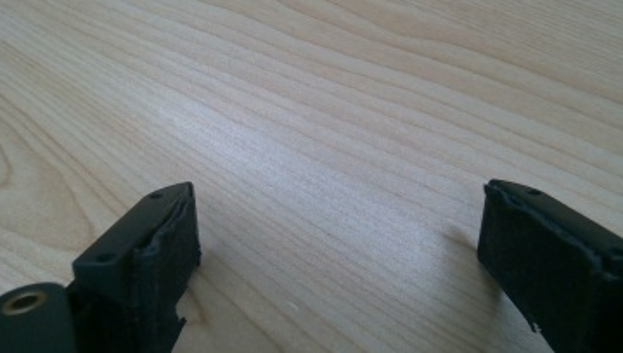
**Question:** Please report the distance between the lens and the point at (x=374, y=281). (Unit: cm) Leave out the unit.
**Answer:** 10.9

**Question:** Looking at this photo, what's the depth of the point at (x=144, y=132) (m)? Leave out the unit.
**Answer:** 0.130

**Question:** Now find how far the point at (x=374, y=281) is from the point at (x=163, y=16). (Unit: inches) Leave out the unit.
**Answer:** 5.4

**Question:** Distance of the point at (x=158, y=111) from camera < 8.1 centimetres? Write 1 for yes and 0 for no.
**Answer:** 0

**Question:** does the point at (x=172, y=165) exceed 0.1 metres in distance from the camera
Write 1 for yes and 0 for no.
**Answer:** 1

